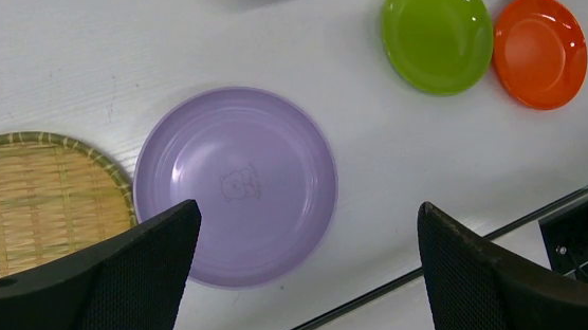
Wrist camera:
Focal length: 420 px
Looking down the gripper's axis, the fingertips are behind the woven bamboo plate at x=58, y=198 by 12.7 cm.
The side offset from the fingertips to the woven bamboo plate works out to 23.5 cm to the left.
